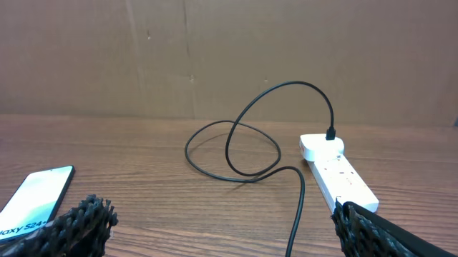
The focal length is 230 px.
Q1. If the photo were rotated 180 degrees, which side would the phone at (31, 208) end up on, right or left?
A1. right

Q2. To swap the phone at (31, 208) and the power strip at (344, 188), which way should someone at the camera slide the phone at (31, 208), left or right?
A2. right

